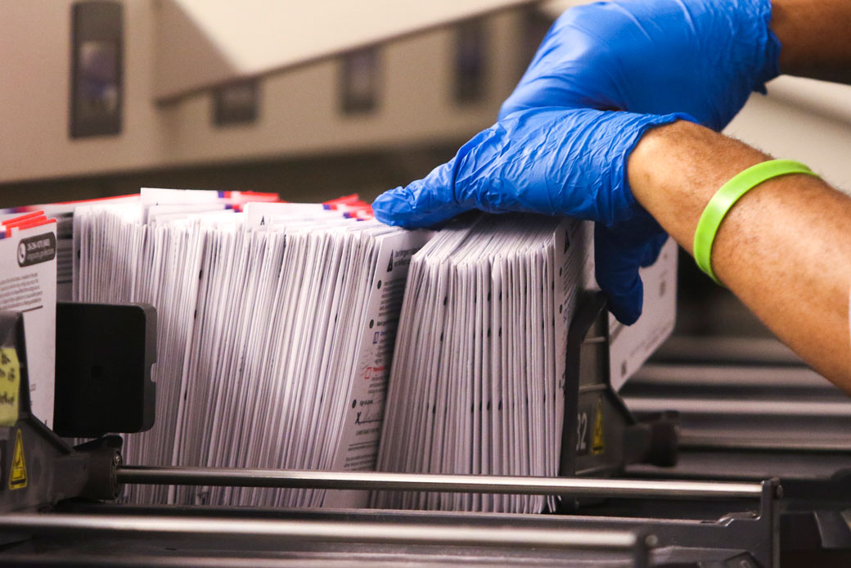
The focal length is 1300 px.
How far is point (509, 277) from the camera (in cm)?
66.8
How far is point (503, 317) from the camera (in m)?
0.673
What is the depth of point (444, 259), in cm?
67.2
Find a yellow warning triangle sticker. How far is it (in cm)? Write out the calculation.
Location: (18, 465)
Opposite edges: (17, 488), (20, 430)
Span in the image = sqrt((20 - 17)**2 + (488 - 430)**2) = 58 px
Actual span ~ 2.5 cm
Distance from the camera = focal length * actual span / span in the image = 1300 * 2.5 / 58 = 56.0 cm
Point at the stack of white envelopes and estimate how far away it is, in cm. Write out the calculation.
Location: (253, 333)
Opposite edges: (143, 190), (365, 497)
Span in the image = sqrt((365 - 143)**2 + (497 - 190)**2) = 379 px
Actual span ~ 20.0 cm
Distance from the camera = focal length * actual span / span in the image = 1300 * 20.0 / 379 = 68.6 cm
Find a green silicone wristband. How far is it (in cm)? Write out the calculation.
Location: (731, 199)
Opposite edges: (695, 259), (777, 160)
Span in the image = sqrt((777 - 695)**2 + (259 - 160)**2) = 129 px
Actual span ~ 6.0 cm
Distance from the camera = focal length * actual span / span in the image = 1300 * 6.0 / 129 = 60.5 cm
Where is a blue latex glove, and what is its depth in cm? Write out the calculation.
Location: (549, 187)
Opposite edges: (375, 199), (664, 232)
Span in the image = sqrt((664 - 375)**2 + (232 - 199)**2) = 291 px
Actual span ~ 15.8 cm
Distance from the camera = focal length * actual span / span in the image = 1300 * 15.8 / 291 = 70.6 cm
